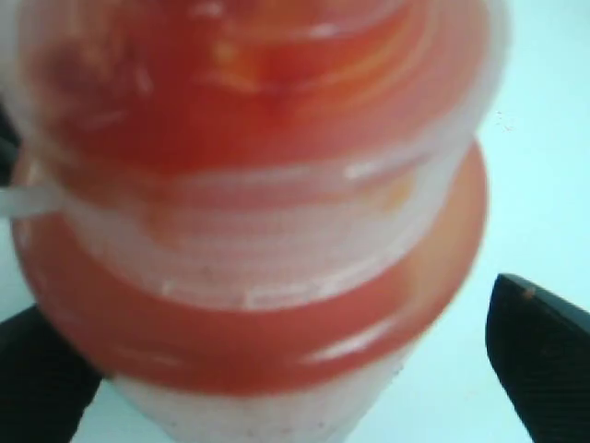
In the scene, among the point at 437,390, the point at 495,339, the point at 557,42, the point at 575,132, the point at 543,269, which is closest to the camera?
the point at 495,339

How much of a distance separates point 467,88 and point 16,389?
305 millimetres

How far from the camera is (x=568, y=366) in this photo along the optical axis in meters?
0.074

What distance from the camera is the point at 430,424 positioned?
18.3 cm

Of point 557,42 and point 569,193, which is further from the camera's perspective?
point 557,42

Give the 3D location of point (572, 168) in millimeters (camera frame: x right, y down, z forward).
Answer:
(164, -20, 270)

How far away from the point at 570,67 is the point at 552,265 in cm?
17.6

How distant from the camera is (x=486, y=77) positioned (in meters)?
0.312

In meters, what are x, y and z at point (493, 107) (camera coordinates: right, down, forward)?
(0.130, -0.062, 0.297)

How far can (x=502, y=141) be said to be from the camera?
0.280m

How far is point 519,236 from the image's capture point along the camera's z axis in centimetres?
23.9

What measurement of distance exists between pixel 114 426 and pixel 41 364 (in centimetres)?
3.1

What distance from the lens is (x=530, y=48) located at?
34.0cm

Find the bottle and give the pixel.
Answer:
[258, 185]

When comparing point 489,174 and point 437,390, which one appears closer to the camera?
point 437,390

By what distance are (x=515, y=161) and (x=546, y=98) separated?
69mm

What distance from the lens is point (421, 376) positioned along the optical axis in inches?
7.59

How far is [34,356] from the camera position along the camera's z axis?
78 mm
